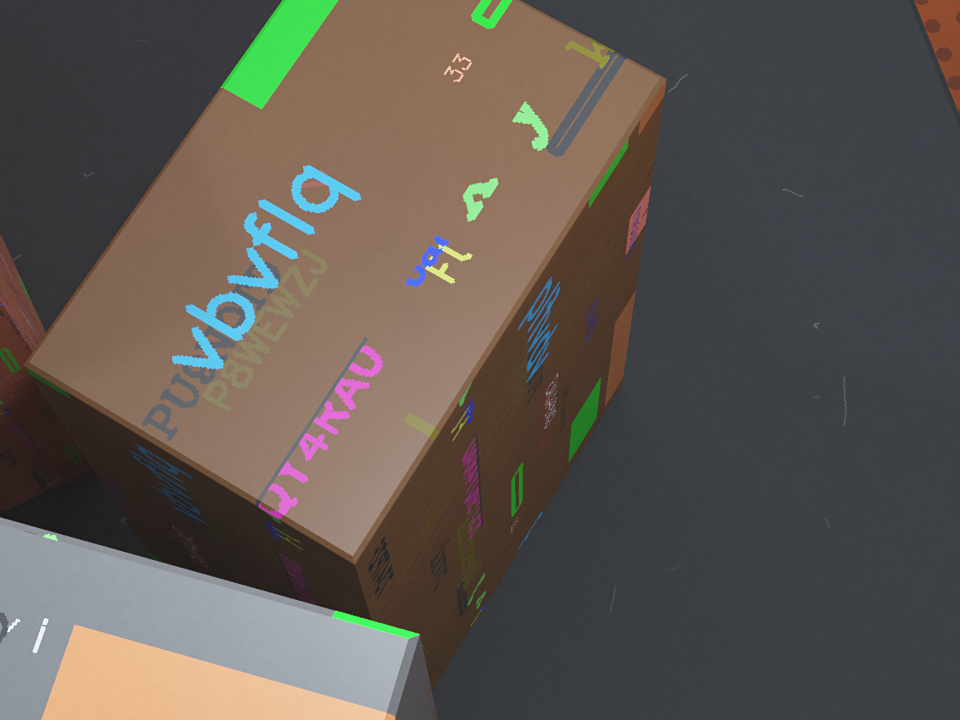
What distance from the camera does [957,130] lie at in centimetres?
52.5

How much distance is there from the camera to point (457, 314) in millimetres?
340

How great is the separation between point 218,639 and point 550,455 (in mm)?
261

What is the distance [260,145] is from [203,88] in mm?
187

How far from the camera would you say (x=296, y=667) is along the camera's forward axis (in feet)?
0.65

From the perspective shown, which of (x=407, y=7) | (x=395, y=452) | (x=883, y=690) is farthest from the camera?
(x=883, y=690)

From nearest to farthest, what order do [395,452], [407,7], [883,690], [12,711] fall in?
1. [12,711]
2. [395,452]
3. [407,7]
4. [883,690]

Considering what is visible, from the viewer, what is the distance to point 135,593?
20.1 centimetres

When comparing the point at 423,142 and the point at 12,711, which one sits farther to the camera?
the point at 423,142

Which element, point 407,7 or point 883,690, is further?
point 883,690

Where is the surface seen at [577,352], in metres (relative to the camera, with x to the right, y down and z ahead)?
(0.019, -0.001, 0.418)

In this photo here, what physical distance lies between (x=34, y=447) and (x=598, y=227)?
0.527 ft

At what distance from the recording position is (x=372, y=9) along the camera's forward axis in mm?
358

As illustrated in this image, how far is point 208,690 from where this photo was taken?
19.8cm

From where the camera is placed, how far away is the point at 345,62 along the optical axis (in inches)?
13.96

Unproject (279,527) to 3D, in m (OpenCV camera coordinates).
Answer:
(-0.031, 0.026, 0.337)

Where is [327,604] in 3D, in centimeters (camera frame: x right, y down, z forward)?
(-2.6, 4.2, 37.9)

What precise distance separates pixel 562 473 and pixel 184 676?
295 millimetres

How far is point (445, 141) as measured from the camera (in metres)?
0.35

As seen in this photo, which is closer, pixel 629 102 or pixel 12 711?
pixel 12 711

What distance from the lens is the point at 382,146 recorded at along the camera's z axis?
13.76 inches

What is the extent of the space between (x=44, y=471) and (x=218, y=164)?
0.520ft

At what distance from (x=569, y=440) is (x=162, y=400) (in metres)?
0.15
